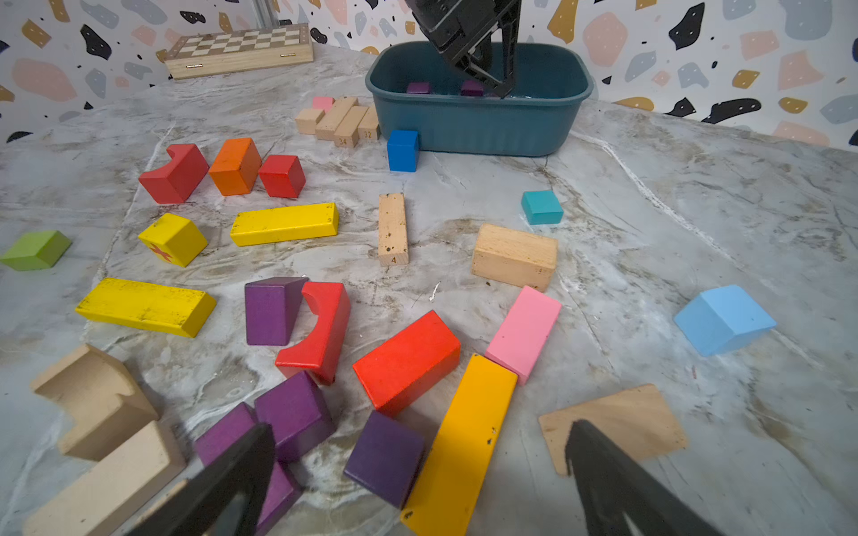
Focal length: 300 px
Which horizontal direction in the frame should the gripper slide to line up with the purple cube at (382,464)?

Left.

Consider the teal cube at (543,211). Is the purple cube at (382,464) to its right or its left in the image?

Left.

Is the gripper to the right or left of the purple bar brick at (228,430) in the image?

Right.

The purple cube at (382,464) is the target. Does the teal cube at (543,211) need to go farther from the camera or closer to it to reach it? Answer with one word.

Closer.

Would carrying the teal cube at (543,211) to the purple bar brick at (228,430) move it farther from the camera or closer to the camera?

Closer.

The direction from the teal cube at (543,211) to the purple cube at (382,464) in the image: down or up?

Down.

